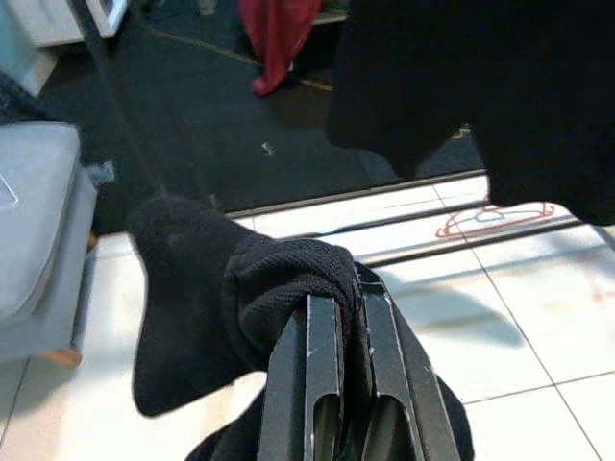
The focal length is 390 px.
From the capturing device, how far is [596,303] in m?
0.90

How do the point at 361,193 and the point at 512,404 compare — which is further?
the point at 361,193

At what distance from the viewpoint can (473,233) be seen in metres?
1.05

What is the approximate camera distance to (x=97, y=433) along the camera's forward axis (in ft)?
2.50

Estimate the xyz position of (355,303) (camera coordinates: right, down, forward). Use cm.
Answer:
(0.9, 1.5, 8.2)

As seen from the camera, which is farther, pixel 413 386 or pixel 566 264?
pixel 566 264

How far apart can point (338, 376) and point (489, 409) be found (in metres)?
0.84

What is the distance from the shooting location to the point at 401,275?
0.98 m

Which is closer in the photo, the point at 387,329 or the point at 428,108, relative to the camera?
the point at 387,329

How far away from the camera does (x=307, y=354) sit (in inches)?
2.65

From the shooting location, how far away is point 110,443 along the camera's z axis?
75.0cm

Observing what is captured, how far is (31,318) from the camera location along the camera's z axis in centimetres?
64.6

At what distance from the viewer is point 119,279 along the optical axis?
99.8 centimetres

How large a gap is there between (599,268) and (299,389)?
3.798 ft

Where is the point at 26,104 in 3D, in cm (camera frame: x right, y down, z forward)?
(-88.6, -39.3, 122.2)

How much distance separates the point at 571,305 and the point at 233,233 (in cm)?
100.7

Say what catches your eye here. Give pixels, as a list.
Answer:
- pink hanger (490, 218)
